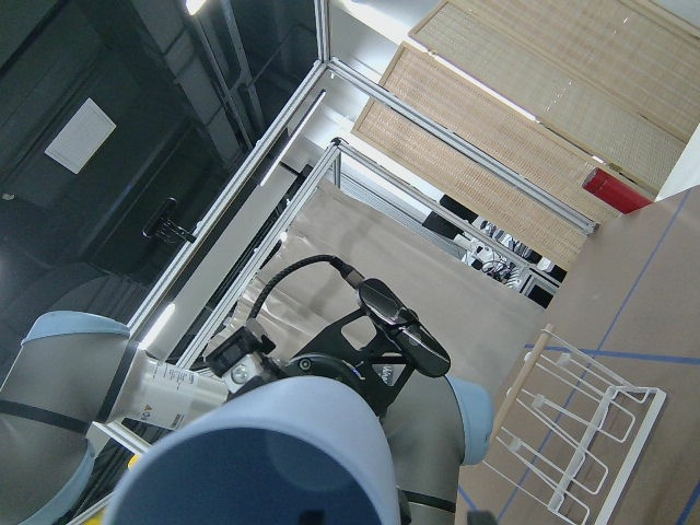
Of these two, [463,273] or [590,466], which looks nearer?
[590,466]

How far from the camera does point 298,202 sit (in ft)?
6.566

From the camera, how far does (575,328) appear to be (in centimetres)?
115.4

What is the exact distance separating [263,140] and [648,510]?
117.2cm

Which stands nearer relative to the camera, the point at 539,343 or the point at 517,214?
the point at 539,343

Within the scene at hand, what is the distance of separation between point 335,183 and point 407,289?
0.617m

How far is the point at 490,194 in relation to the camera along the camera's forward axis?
189.8cm

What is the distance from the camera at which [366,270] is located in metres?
1.955

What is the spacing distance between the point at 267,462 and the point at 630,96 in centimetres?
227.1

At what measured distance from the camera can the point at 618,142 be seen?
1.914m

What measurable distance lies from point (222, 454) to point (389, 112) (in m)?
1.857

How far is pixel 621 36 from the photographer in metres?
2.040

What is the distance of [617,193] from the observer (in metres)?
1.279

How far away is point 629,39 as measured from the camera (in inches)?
80.27

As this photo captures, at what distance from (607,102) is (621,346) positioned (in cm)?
143.2

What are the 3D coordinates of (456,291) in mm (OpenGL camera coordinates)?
(414, -120, -1966)

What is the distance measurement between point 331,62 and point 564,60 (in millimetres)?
1116

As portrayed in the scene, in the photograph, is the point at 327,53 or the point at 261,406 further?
the point at 327,53

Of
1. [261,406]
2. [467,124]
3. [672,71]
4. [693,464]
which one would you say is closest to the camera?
[261,406]

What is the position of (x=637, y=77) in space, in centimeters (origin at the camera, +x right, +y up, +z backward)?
(115.5, 74.0, -202.6)

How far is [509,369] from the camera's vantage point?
1.914 m

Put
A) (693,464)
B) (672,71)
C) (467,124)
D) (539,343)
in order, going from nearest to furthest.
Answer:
1. (693,464)
2. (539,343)
3. (467,124)
4. (672,71)

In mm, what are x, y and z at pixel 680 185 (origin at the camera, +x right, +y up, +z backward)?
(869, 198, -1322)
